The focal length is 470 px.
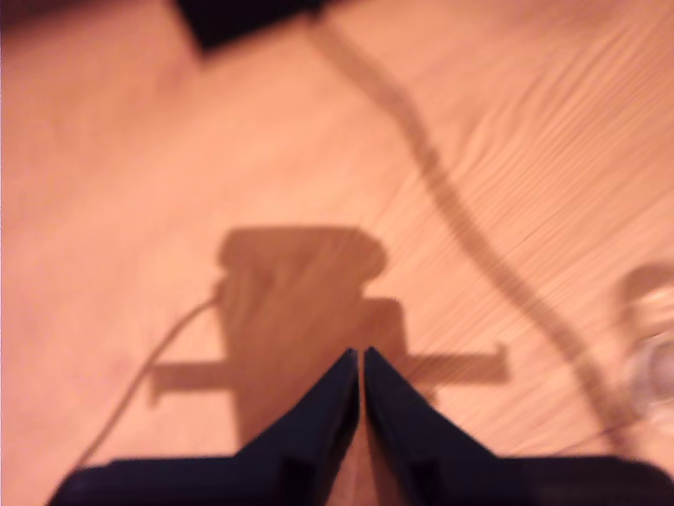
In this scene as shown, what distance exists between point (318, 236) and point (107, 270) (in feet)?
0.422

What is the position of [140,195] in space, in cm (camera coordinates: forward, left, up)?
(30.7, 13.4, 4.3)

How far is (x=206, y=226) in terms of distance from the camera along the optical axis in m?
0.299

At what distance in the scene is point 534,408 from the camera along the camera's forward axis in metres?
0.259

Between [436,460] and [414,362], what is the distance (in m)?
0.205

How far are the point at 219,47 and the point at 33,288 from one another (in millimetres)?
204

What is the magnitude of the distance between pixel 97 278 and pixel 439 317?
0.674 ft

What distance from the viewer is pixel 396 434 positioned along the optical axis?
0.086 meters

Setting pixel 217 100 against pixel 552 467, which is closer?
pixel 552 467

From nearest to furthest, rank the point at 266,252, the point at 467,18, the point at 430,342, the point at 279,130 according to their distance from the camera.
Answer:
the point at 430,342 < the point at 266,252 < the point at 279,130 < the point at 467,18

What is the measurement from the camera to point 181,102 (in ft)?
1.085

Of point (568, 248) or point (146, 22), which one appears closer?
point (568, 248)

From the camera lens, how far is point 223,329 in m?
0.276

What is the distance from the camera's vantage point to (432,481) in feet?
0.203

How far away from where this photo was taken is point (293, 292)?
28.3 cm

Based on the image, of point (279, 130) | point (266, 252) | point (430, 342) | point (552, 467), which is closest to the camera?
point (552, 467)

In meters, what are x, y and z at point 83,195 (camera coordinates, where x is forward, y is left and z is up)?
(0.308, 0.170, 0.043)

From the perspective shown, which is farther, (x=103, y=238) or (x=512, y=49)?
(x=512, y=49)

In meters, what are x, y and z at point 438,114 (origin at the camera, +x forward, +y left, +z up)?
(0.324, -0.061, 0.101)

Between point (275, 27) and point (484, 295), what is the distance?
24.4cm

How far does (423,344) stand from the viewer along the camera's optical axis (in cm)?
27.1

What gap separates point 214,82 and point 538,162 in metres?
0.227

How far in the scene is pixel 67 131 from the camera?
0.324 m
